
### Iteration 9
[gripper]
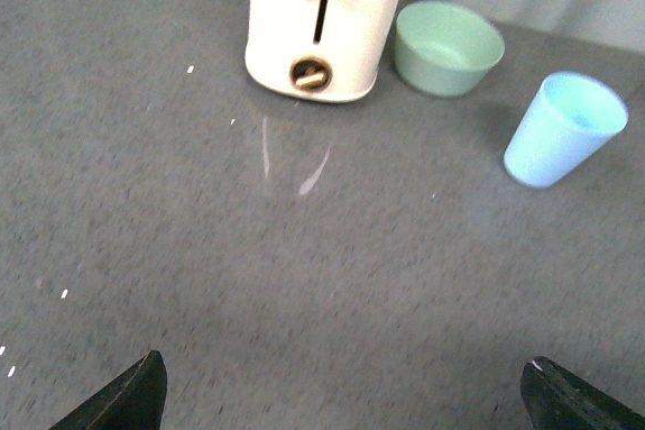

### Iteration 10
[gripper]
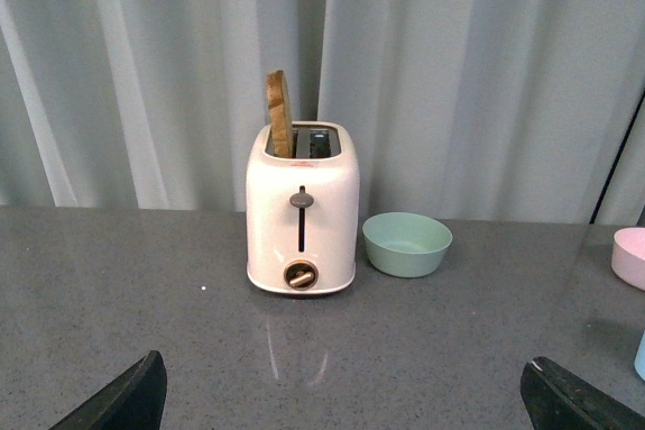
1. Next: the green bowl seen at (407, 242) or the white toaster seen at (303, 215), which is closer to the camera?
the white toaster
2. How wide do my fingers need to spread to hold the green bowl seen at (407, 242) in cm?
about 11.6 centimeters
